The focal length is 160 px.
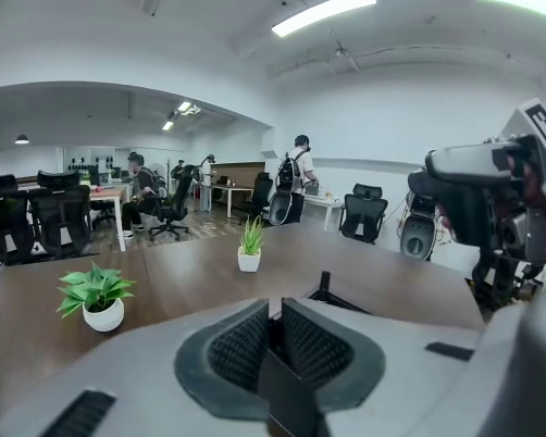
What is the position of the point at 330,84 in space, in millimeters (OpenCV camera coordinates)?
(1055, -2480, 2413)

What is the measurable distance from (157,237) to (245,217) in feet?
7.109

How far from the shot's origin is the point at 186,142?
527.4 cm

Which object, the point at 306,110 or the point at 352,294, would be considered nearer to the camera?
the point at 352,294

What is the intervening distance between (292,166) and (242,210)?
284.9cm

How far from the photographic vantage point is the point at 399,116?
6.031ft

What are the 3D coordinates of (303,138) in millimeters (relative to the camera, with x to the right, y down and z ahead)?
(457, -1179, 2239)

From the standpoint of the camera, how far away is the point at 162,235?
94.47 inches

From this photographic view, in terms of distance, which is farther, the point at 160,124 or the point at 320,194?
the point at 160,124

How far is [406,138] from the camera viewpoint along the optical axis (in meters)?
1.854

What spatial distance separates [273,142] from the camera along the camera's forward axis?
10.739 ft

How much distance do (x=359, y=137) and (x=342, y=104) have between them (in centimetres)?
69.4

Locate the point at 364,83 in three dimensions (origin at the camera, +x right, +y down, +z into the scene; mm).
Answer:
(1528, -2248, 2027)

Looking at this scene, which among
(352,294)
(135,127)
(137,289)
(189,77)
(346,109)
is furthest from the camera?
(135,127)

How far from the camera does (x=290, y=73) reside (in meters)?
2.649

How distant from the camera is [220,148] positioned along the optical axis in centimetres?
508.2

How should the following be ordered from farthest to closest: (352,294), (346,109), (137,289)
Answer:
(346,109), (352,294), (137,289)

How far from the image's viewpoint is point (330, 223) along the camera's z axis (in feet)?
9.722

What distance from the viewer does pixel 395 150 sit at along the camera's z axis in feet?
6.558

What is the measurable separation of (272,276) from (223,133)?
5614 mm

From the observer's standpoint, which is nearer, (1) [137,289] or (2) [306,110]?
(1) [137,289]

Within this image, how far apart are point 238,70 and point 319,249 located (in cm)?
346.7

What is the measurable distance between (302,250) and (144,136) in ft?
21.209
